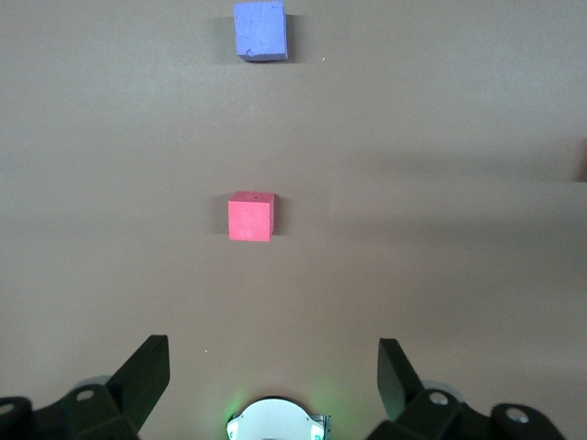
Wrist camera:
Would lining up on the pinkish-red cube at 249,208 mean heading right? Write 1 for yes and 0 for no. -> 0
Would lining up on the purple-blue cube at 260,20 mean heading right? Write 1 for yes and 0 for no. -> 0
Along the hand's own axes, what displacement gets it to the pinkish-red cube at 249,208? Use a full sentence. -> The fingertips will meet the pinkish-red cube at 249,208 after a gripper-frame move of 5.6 cm to the left, 5.4 cm up and 34.9 cm forward.
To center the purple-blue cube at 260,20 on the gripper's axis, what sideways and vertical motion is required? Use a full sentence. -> The alignment correction needed for the purple-blue cube at 260,20 in the end effector's frame is 3.5 cm to the left and 28.7 cm up.
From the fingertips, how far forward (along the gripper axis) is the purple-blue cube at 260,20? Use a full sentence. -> Along the tool axis, the purple-blue cube at 260,20 sits beyond the tool tip by 29.4 cm.
